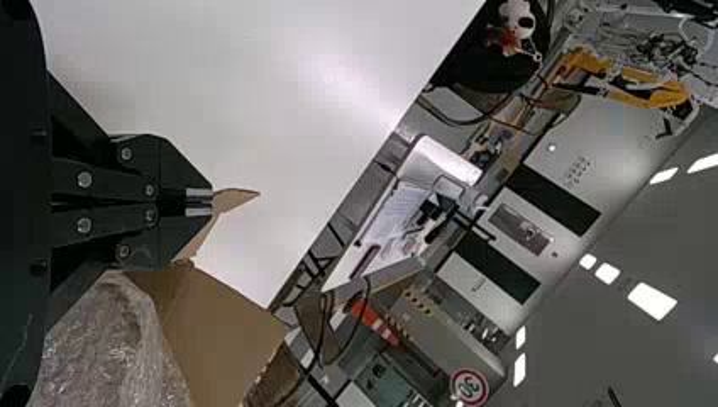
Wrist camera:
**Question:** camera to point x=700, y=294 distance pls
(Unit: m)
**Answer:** 3.516 m

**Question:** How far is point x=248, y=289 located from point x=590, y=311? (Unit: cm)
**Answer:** 624.5 cm

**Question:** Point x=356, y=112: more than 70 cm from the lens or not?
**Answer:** No

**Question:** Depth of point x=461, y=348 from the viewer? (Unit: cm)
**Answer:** 758.1 cm

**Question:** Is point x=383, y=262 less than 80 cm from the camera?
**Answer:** No

